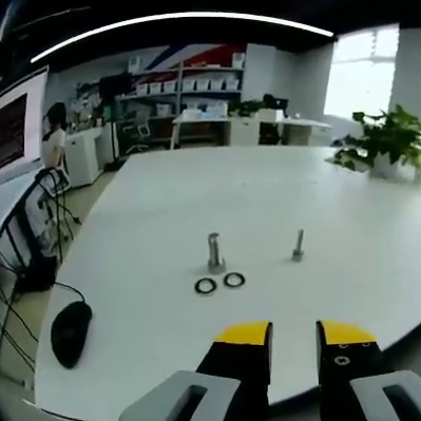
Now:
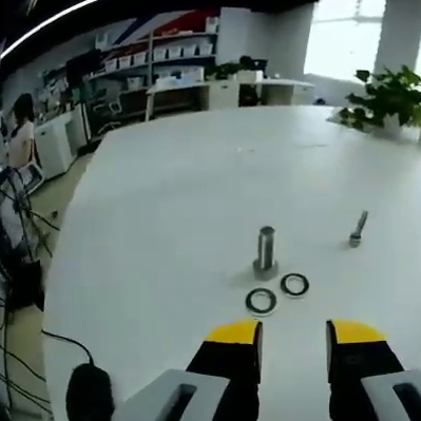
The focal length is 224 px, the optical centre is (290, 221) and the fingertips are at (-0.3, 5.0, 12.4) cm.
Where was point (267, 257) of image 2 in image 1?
[215, 256]
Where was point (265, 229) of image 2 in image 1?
[212, 235]
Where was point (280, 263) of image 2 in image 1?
[227, 264]
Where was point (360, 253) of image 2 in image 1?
[303, 266]
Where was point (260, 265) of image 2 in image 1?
[211, 263]
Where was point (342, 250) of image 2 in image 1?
[287, 262]
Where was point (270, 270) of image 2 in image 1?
[218, 267]
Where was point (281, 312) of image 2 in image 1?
[218, 296]
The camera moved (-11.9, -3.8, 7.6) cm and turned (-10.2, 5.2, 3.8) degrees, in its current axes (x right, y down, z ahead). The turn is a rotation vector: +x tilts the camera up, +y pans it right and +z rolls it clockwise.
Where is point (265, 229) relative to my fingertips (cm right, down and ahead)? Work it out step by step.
Match in image 1: (212, 235)
Lens distortion: small
With the camera's turn undone = (212, 235) rotated by (10.2, -5.2, -3.8) degrees = (188, 201)
Parallax in x = 188 - 265 = -77 px
Pixels from centre = 188 - 290 = -102 px
Depth = (focal length * move right - pixels from centre * move ahead) / parallax = (224 * (-11.9) - (-102) * 7.6) / (-77) = (-2665.6 - (-775.2)) / (-77) = -1890.4 / (-77) = 24.6 cm
Right of the camera = (x - centre x) * depth / focal length = (265 - 290) * 24.6 / 224 = -2.7 cm
Down from the camera = (y - centre y) * depth / focal length = (229 - 221) * 24.6 / 224 = 0.9 cm
Offset = (right, down, depth) - fingertips = (-2.7, 0.9, 24.6) - (-0.3, 5.0, 12.4) = (-2.4, -4.1, 12.2) cm
Is that point where the fingertips would close? no
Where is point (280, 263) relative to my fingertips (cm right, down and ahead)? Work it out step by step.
Match in image 1: (227, 264)
Lens distortion: small
With the camera's turn undone = (227, 264) rotated by (10.2, -5.2, -3.8) degrees = (208, 229)
Parallax in x = 208 - 280 = -72 px
Pixels from centre = 208 - 290 = -82 px
Depth = (focal length * move right - pixels from centre * move ahead) / parallax = (224 * (-11.9) - (-82) * 7.6) / (-72) = (-2665.6 - (-623.2)) / (-72) = -2042.4 / (-72) = 28.4 cm
Right of the camera = (x - centre x) * depth / focal length = (280 - 290) * 28.4 / 224 = -1.3 cm
Down from the camera = (y - centre y) * depth / focal length = (263 - 221) * 28.4 / 224 = 5.3 cm
Offset = (right, down, depth) - fingertips = (-1.3, 5.3, 28.4) - (-0.3, 5.0, 12.4) = (-1.0, 0.3, 16.0) cm
Is that point where the fingertips would close? no
